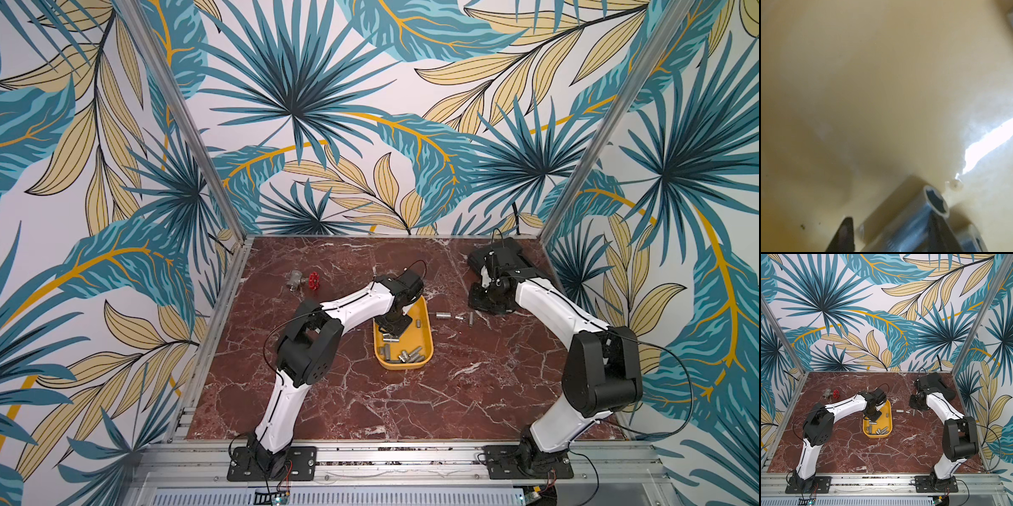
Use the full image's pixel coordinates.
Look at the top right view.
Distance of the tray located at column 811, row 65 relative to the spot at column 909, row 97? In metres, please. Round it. It comes to 0.04 metres.
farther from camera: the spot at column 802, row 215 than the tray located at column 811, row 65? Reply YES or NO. YES
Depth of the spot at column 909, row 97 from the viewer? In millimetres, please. I'd estimate 96 millimetres.
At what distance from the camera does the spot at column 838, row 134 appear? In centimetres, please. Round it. 11 centimetres from the camera.
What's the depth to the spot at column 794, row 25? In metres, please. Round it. I'd estimate 0.09 metres.
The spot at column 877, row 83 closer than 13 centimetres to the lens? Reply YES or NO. YES
